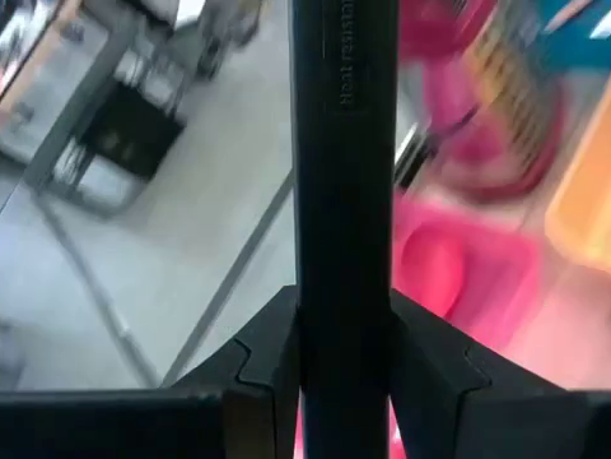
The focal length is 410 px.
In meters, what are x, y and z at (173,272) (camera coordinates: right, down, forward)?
(-0.690, 0.224, 2.150)

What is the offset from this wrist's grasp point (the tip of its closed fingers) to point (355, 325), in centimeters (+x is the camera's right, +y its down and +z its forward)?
(0.1, 0.0, -2.3)

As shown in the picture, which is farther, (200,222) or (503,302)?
(200,222)

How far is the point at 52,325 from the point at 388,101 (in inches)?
123.07

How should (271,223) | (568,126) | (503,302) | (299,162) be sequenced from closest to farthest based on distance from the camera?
1. (299,162)
2. (503,302)
3. (568,126)
4. (271,223)

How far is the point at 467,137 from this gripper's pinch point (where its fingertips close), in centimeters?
29.3

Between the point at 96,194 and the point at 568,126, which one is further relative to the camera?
the point at 96,194

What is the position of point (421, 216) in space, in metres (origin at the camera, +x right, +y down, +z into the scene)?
(0.117, -0.013, 0.415)

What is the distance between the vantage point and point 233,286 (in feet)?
6.072

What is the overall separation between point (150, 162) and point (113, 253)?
24.49 inches

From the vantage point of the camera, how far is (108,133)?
8.045 ft

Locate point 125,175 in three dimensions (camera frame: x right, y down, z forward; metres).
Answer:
(-1.202, -0.360, 2.737)

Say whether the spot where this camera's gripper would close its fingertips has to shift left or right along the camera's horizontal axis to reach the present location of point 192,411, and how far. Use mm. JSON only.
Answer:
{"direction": "left", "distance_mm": 19}

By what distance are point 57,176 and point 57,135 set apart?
0.387 meters

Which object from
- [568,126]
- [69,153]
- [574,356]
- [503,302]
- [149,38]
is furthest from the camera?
[149,38]

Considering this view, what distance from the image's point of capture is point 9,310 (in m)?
3.113

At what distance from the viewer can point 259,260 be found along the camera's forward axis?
1.821 m

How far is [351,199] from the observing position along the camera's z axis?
8.1 cm

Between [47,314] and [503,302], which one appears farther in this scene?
[47,314]

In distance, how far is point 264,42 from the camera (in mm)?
2566

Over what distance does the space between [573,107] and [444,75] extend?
0.646ft

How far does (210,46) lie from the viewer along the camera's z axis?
2888mm

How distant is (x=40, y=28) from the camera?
7.914ft

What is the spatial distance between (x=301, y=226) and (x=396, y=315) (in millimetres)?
28

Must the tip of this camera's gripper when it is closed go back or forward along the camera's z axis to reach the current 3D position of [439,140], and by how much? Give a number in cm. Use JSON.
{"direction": "forward", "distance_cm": 26.5}

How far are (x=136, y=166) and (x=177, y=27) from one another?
119.6 centimetres

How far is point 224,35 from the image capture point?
285.4 centimetres
